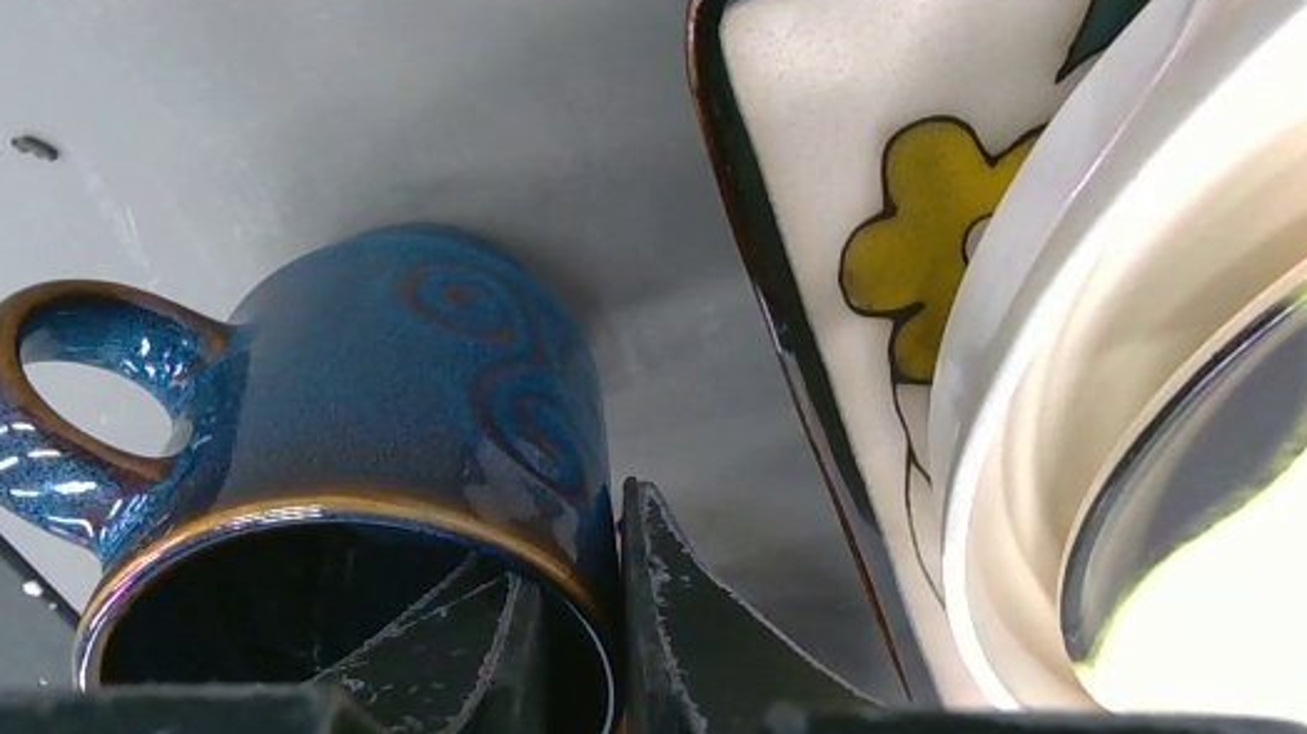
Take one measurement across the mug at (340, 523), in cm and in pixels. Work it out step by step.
Real size ≈ 6.2 cm
Edge pixels: (88, 548), (609, 498)
Size in the image = √((609 − 88)² + (548 − 498)²) = 523 px
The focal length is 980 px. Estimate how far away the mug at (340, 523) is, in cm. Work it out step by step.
Distance = focal length × real size ÷ size in the image = 980 × 6.2 ÷ 523 = 11.6 cm
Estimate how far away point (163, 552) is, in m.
0.099
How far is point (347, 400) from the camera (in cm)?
11.3
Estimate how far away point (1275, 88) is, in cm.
10.2
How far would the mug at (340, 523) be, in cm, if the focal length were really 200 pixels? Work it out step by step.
Distance = focal length × real size ÷ size in the image = 200 × 6.2 ÷ 523 = 2.4 cm
